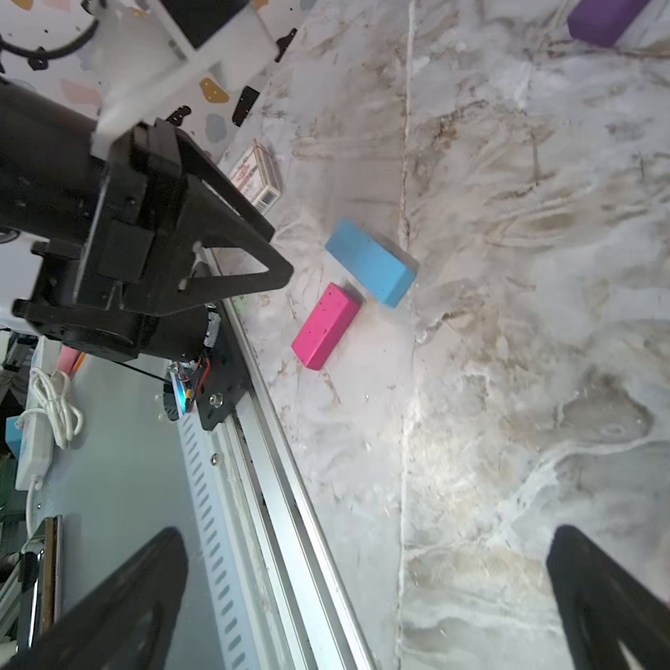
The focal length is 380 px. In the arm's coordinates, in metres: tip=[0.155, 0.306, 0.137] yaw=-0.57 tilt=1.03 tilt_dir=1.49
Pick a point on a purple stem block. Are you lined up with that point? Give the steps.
Purple stem block: at (595, 29)
Spot straight below the gripper: (525, 524)
Gap right in the image ≈ 0.082 m
Gap up in the image ≈ 0.241 m
Image right, in the arm's axes = (cos(yaw), sin(yaw)) = (cos(-0.57), sin(-0.57)) = (0.842, -0.540)
Image up, in the arm's axes = (-sin(yaw), cos(yaw)) = (0.540, 0.842)
Move = gap right × image right + gap up × image up = 0.082 × (0.842, -0.540) + 0.241 × (0.540, 0.842) = (0.199, 0.159) m
New position = tip + move = (0.155, 0.306) + (0.199, 0.159) = (0.354, 0.465) m
Length of the move = √(0.199² + 0.159²) = 0.255 m
Lined up (within 0.02 m)? 0.255 ≥ 0.02, so no
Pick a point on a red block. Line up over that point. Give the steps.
Red block: at (334, 312)
Spot straight below the gripper: (525, 524)
Gap right in the image ≈ -0.113 m
Gap up in the image ≈ 0.130 m
Image right, in the arm's axes = (cos(yaw), sin(yaw)) = (cos(-0.57), sin(-0.57)) = (0.842, -0.540)
Image up, in the arm's axes = (-sin(yaw), cos(yaw)) = (0.540, 0.842)
Move = gap right × image right + gap up × image up = -0.113 × (0.842, -0.540) + 0.130 × (0.540, 0.842) = (-0.025, 0.170) m
New position = tip + move = (0.155, 0.306) + (-0.025, 0.170) = (0.130, 0.476) m
Length of the move = √((-0.025)² + 0.170²) = 0.172 m
Lined up to begin with (within 0.02 m)? 0.172 ≥ 0.02, so no
